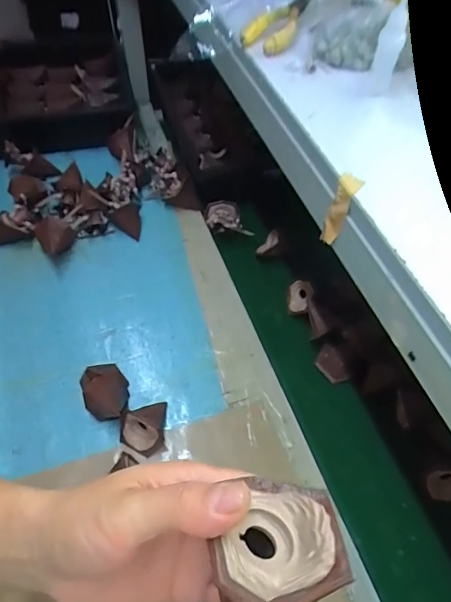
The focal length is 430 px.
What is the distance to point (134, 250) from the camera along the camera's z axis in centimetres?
78.6

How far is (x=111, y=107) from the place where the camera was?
0.913 meters

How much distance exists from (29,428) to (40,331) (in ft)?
0.527

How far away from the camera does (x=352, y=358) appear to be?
63.9 cm

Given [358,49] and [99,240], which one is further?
[99,240]

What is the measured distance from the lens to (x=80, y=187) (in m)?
0.819

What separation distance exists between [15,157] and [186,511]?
34.95 inches

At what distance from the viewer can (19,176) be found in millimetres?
821

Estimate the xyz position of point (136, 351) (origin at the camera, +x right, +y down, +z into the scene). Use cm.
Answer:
(-14.0, 7.9, 66.2)

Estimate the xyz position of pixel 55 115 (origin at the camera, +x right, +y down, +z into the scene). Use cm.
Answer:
(-36.0, -39.2, 92.0)

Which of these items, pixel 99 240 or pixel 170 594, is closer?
pixel 170 594

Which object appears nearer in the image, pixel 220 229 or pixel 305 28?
pixel 305 28

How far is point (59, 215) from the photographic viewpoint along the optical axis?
2.609 ft

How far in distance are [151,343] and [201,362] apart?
0.086 meters

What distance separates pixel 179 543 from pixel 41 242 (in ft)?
2.249

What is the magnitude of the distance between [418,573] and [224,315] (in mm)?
446

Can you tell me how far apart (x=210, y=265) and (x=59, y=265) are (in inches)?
10.58

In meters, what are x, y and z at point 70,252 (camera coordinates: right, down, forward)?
(-0.280, -0.086, 0.773)

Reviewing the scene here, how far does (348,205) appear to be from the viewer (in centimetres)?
34.0

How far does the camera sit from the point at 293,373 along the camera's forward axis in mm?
663

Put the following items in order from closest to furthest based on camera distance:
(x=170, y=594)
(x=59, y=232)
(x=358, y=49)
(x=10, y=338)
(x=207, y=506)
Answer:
(x=207, y=506) < (x=170, y=594) < (x=358, y=49) < (x=10, y=338) < (x=59, y=232)

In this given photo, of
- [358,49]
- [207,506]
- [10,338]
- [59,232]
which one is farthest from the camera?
[59,232]

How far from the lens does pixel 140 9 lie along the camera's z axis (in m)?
1.001
